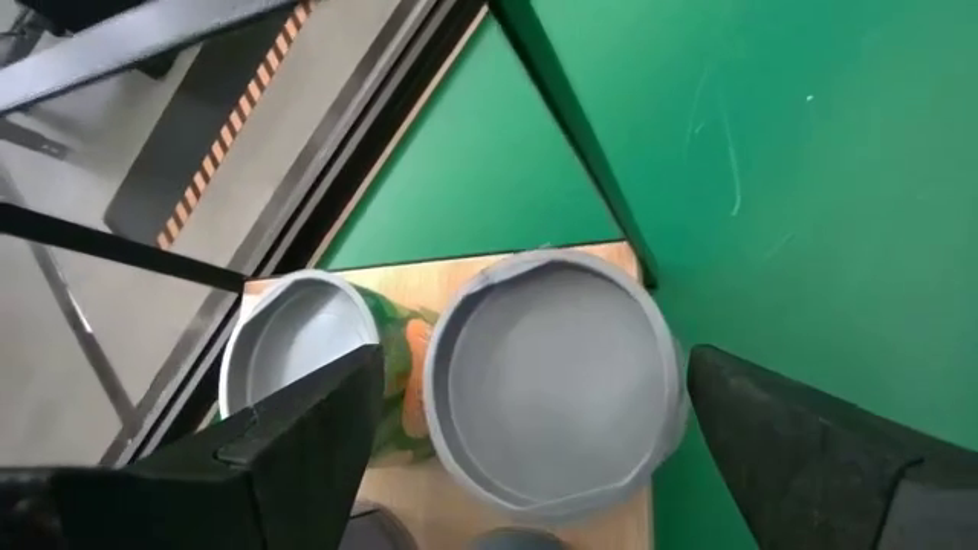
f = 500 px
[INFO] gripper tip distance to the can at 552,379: 0.7cm.
